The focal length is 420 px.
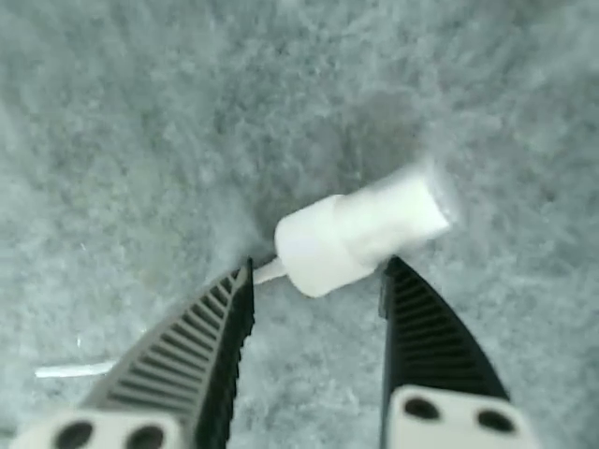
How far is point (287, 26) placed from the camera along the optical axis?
0.343 feet

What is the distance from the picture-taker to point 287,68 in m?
0.11

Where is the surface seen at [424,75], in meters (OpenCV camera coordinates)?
(0.032, -0.040, 0.108)

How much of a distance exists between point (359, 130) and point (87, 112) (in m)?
0.07

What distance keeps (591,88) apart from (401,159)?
5.0 cm

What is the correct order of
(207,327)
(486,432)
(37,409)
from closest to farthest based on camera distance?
(486,432) → (207,327) → (37,409)

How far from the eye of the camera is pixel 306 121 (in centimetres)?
11.3

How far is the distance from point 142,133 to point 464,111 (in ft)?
0.28

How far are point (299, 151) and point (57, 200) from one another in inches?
2.72

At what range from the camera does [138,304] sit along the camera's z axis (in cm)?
13.1

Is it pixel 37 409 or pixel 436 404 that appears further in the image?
pixel 37 409

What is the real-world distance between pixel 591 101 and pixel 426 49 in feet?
0.15

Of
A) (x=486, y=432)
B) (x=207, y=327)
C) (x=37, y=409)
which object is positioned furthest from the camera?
(x=37, y=409)

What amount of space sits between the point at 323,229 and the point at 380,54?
1.83 inches

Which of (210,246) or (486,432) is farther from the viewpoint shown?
(210,246)

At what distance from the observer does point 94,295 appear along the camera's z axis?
0.431 ft

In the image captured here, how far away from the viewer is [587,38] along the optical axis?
0.10m

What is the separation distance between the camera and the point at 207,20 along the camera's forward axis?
0.340 ft

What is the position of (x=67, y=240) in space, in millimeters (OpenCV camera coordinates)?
(-68, 3, 124)

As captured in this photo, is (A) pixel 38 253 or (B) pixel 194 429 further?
(A) pixel 38 253

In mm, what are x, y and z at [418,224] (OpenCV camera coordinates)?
(30, -1, 106)

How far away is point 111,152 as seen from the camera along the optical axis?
0.11m

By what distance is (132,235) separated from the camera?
0.12 metres
